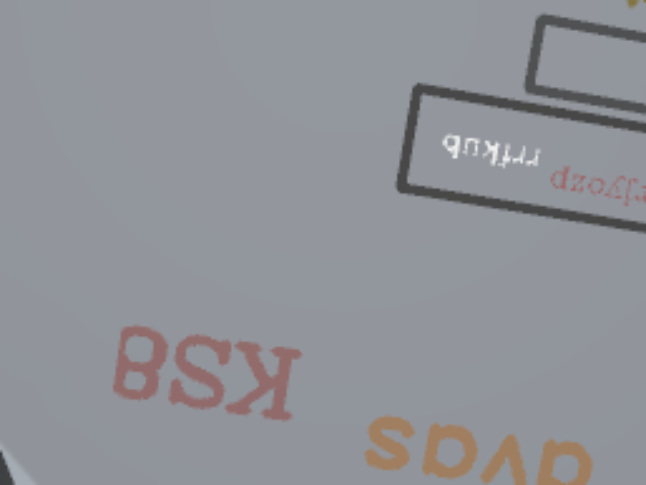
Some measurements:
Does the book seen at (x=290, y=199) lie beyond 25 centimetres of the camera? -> no
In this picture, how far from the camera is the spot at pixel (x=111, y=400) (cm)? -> about 18.5 centimetres
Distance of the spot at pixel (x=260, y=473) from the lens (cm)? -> about 18.6 centimetres
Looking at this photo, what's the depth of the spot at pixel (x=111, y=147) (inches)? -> about 7.0 inches
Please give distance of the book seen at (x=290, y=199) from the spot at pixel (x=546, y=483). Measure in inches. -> about 2.1 inches
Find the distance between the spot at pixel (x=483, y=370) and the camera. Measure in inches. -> about 7.2 inches
